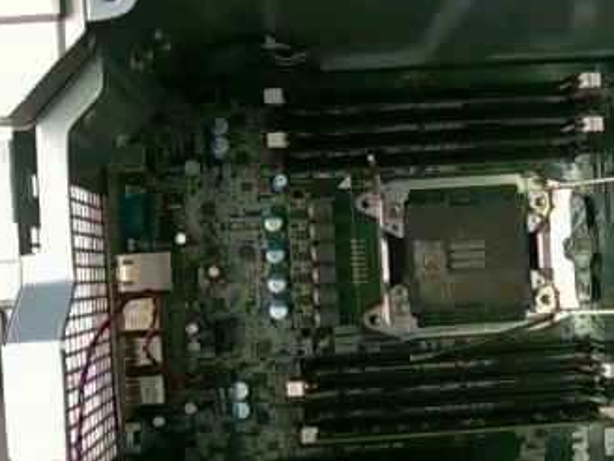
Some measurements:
From the lens, the dark square socket at (463, 255) is about 35.4 cm away.
The depth at the green motherboard at (229, 422) is 35.0 cm.
The surface at (365, 272) lies at roughly 35.5 cm from the camera.
Measured from the camera, the surface at (212, 0) is 25.6 cm away.
Between the surface at (30, 4) and the surface at (425, 278), the one more in the foreground is the surface at (30, 4).
The surface at (540, 340) is at a depth of 35.4 cm.
Taking depth into account, the green motherboard at (229, 422) and the dark square socket at (463, 255) are 13.7 cm apart.
